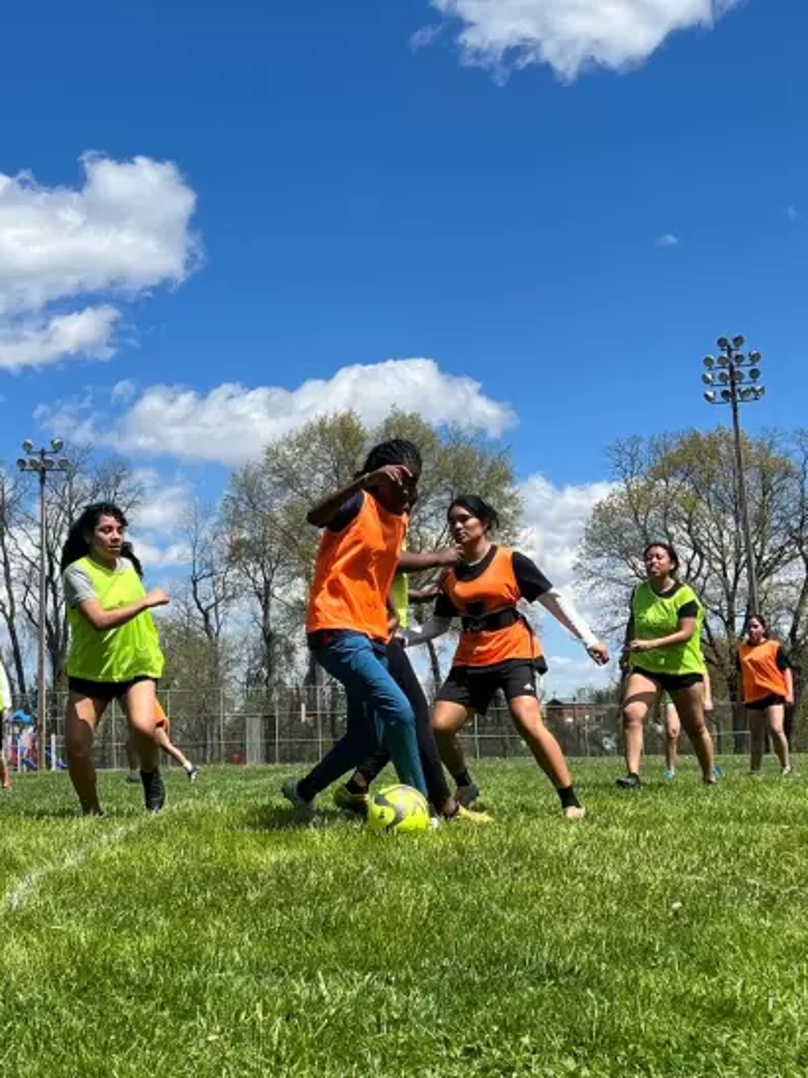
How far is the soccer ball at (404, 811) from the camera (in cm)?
647.3
